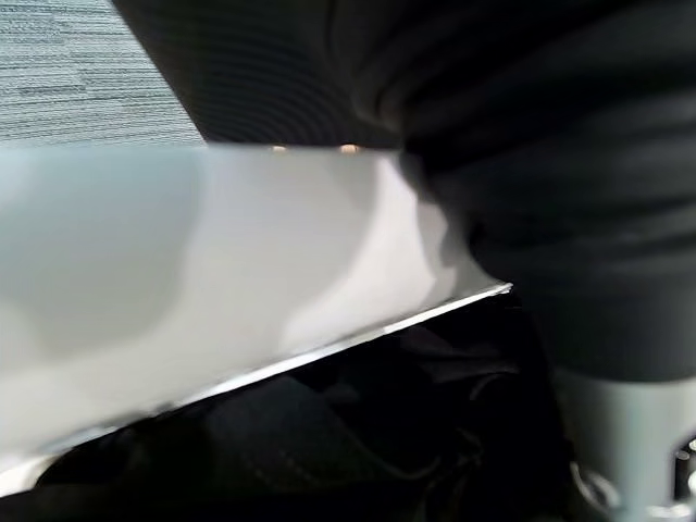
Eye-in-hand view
### Find the distance between the point at column 378, row 103 and the camera. Measure in centimetres.
6.0

### Who is nearer to the camera, the point at column 90, row 89 or the point at column 317, row 99?
point at column 317, row 99

### The point at column 271, row 86 or the point at column 296, row 199: which one is farther away from the camera?
point at column 271, row 86

### How far into the scene is the point at column 190, row 50, counting from the camera, in centimetres?
12.5

